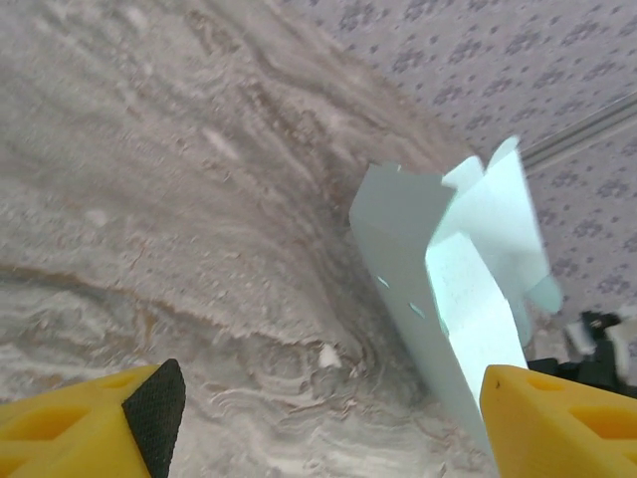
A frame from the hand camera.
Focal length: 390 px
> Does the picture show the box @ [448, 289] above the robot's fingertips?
yes
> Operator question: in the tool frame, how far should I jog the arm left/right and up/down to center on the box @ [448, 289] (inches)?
right by 2.5 in / down by 1.6 in
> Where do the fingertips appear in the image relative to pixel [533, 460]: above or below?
above
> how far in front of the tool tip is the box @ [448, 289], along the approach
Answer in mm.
approximately 107 mm
